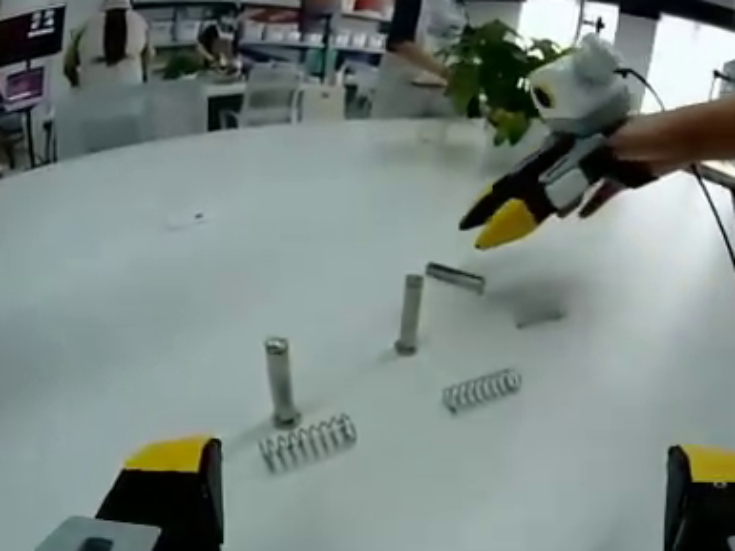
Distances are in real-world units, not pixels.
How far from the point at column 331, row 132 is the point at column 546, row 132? About 57.1cm.
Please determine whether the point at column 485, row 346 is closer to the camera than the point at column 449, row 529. No.
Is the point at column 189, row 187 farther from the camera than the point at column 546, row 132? No.
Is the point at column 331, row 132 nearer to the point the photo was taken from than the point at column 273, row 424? No.
